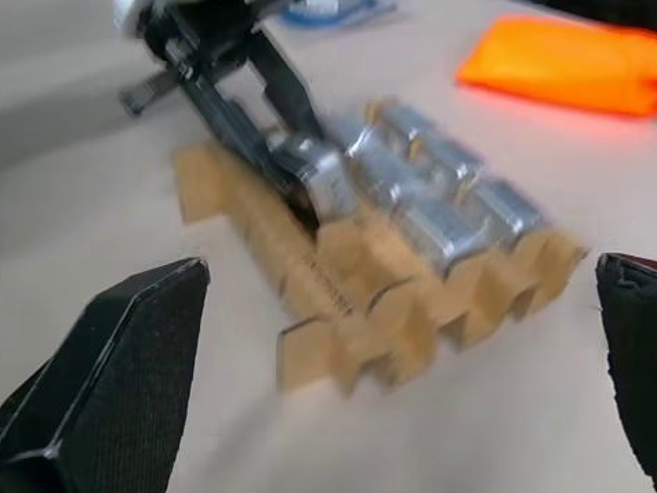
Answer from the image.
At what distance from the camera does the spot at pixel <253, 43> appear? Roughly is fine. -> About 29 centimetres
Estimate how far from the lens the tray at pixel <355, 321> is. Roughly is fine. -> About 24 centimetres
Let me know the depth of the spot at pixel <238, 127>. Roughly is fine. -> About 27 centimetres
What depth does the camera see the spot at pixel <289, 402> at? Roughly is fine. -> About 25 centimetres
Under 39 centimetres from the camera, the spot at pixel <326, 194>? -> Yes
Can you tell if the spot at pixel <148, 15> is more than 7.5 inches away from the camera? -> Yes
